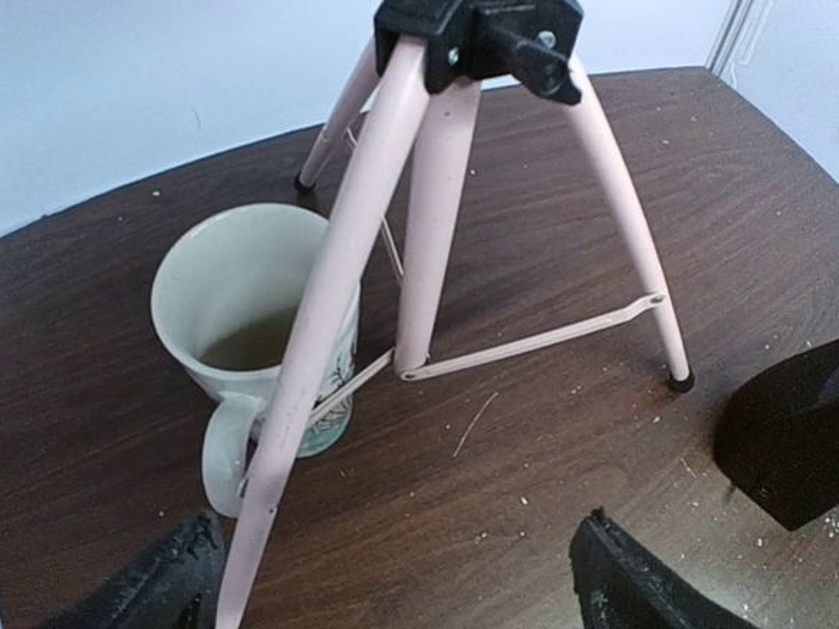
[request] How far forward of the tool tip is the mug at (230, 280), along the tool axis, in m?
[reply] 0.162 meters forward.
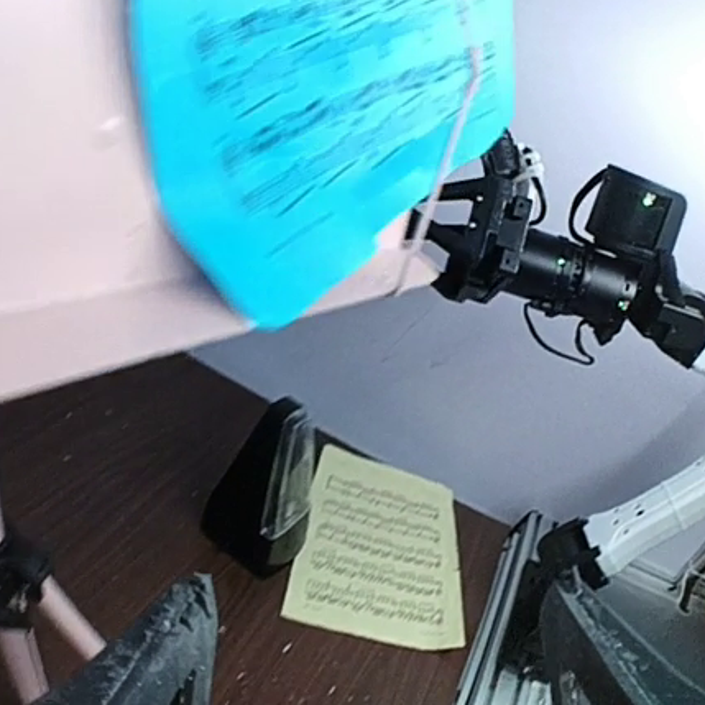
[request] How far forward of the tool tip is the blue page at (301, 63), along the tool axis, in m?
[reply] 0.129 meters forward.
